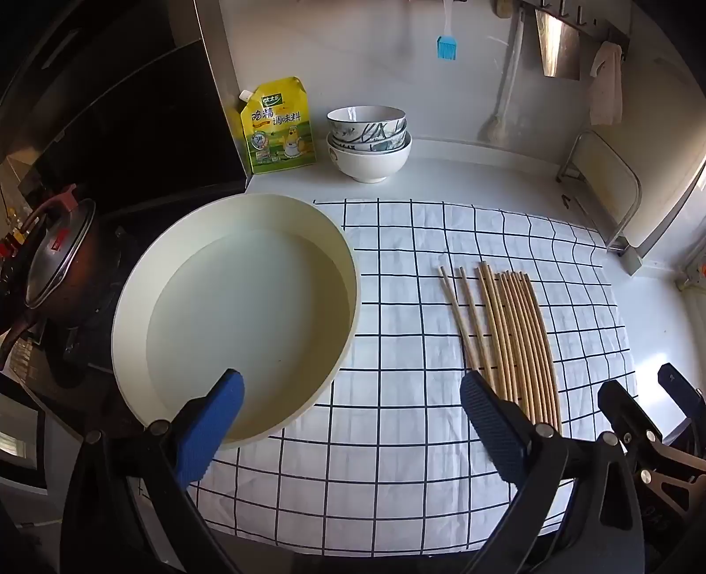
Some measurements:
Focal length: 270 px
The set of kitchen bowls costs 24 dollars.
### The yellow seasoning pouch @ column 277, row 125 is how far from the camera? (in cm)
40.6 cm

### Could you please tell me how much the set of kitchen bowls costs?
The set of kitchen bowls costs 24 dollars.

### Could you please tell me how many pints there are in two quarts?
There are four pints in two quarts.

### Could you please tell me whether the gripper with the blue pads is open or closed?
It is open.

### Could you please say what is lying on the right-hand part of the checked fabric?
A row of wooden chopsticks

### the depth at the cloth @ column 397, row 309? (in cm)
30.7 cm

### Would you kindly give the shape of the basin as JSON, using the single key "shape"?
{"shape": "round"}

